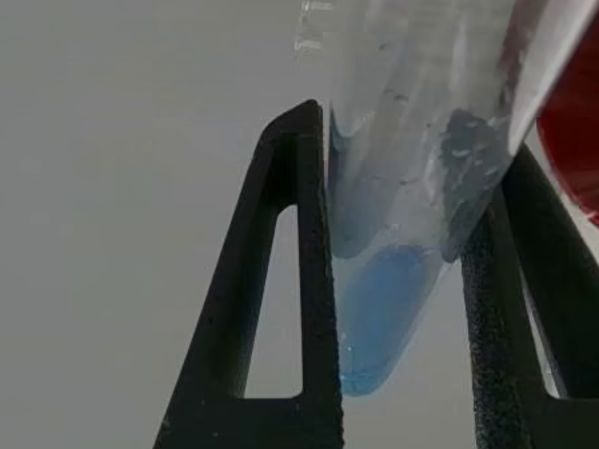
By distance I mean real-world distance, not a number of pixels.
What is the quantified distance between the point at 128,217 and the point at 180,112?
2.05 inches

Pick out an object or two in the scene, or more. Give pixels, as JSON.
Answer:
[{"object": "blue tube", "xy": [455, 23]}]

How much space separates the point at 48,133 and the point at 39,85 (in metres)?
0.02

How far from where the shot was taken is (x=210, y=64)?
0.36 meters

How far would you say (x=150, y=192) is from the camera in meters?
0.38

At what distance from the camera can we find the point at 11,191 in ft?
1.16

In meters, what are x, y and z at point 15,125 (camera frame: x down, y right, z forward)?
(-0.040, -0.113, 0.341)

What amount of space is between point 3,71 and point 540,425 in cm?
29.6

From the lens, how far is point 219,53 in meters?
0.36

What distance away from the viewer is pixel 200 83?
0.36 meters

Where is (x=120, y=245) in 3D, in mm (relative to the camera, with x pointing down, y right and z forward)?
(9, -78, 381)

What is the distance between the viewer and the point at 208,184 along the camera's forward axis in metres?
0.38

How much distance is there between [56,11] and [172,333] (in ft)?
0.53

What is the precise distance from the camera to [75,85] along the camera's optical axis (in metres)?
0.34

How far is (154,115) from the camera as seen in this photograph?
1.180 feet
